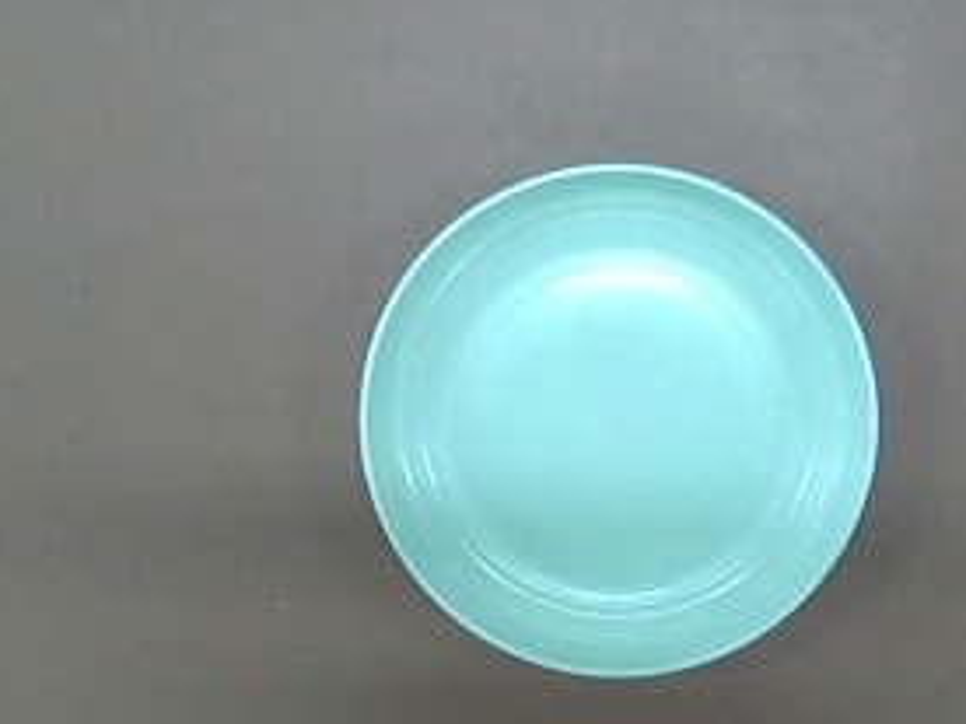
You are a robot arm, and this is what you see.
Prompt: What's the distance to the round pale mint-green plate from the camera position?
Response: 0.538m or so.

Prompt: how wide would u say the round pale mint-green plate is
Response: Probably around 0.197m.

